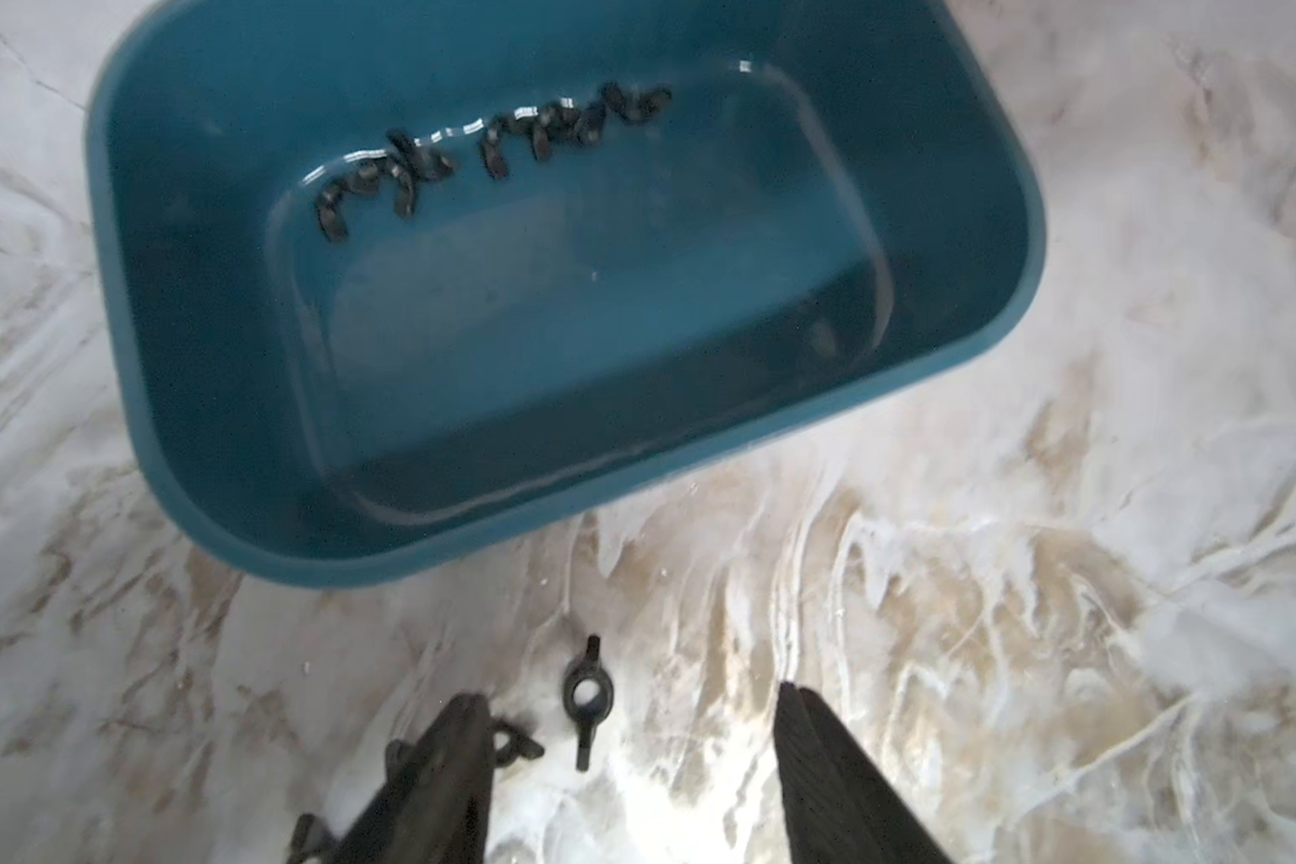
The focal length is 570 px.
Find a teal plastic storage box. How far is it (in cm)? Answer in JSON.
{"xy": [930, 133], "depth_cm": 18.3}
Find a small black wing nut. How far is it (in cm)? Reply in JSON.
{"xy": [579, 699], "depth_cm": 17.8}
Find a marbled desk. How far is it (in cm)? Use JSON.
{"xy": [1065, 573], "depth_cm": 20.2}
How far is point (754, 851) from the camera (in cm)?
17.2
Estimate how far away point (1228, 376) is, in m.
0.23
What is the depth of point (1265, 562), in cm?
21.0
